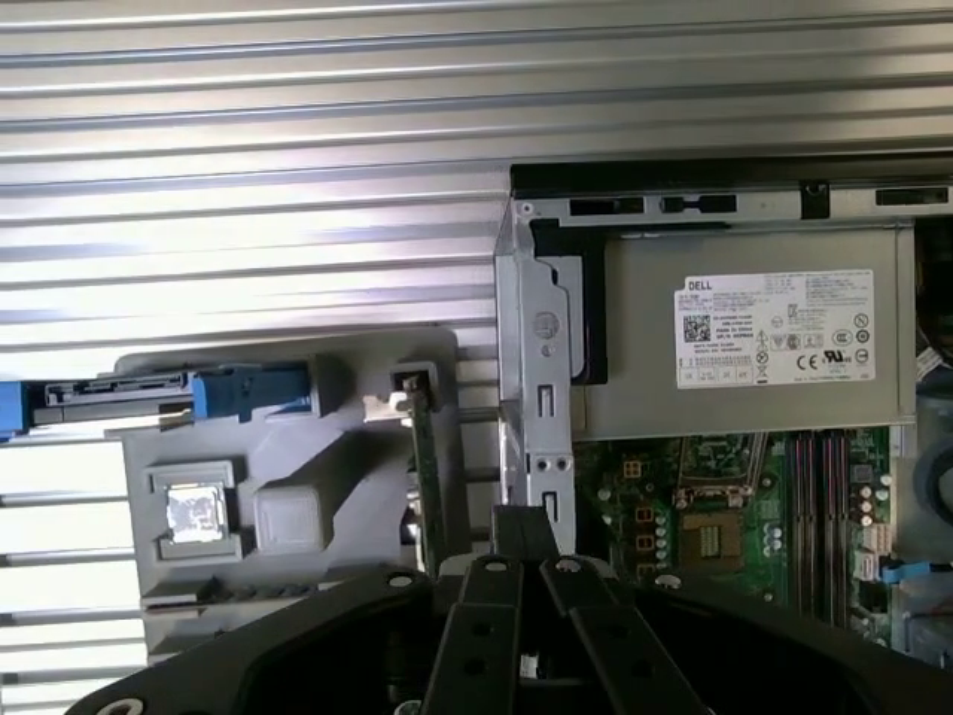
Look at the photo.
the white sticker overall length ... 0.077 m
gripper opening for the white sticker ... 0.043 m
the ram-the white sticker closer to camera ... the white sticker
